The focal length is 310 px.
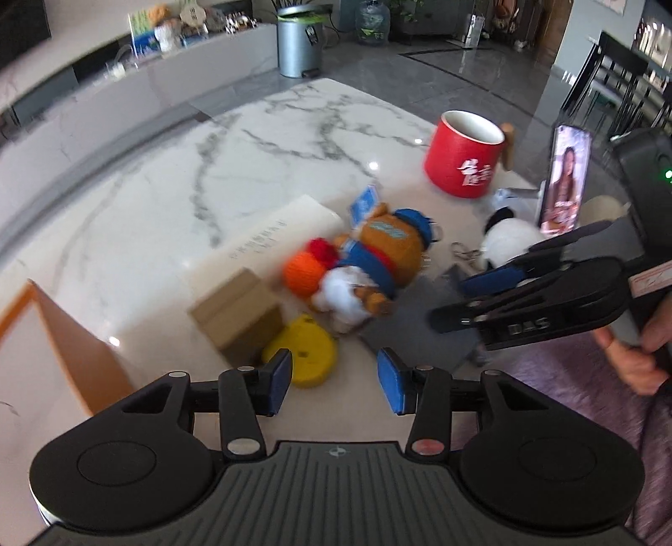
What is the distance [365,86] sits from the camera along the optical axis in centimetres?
148.6

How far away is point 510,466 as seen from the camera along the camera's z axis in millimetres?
48

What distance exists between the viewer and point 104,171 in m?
1.042

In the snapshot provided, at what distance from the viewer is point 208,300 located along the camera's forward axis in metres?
0.219

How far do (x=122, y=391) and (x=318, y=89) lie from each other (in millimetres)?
604

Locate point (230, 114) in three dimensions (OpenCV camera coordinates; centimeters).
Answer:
(-19.0, -29.9, 48.3)

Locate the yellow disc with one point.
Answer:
(303, 352)

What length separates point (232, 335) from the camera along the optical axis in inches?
8.11

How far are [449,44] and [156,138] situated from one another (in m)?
2.966

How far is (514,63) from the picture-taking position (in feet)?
8.007

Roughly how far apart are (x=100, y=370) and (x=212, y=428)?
0.332ft

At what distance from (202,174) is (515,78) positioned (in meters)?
2.973

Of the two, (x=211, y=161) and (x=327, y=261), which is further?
(x=211, y=161)

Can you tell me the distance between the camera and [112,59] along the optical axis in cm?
103.5

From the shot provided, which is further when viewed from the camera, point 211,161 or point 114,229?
point 211,161

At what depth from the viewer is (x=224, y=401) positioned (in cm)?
7.8

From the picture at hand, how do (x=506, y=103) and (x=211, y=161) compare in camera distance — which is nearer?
(x=211, y=161)

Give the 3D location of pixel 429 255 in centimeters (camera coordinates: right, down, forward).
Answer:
(10.0, -2.7, 32.6)
